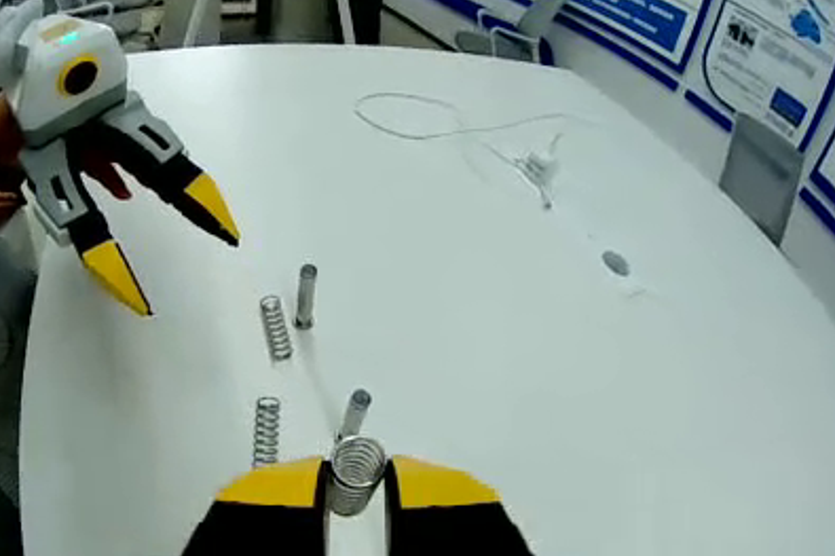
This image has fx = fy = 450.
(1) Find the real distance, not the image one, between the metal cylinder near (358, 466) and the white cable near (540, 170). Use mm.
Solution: About 515 mm.
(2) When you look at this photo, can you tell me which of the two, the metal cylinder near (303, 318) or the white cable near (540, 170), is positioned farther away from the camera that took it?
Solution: The white cable.
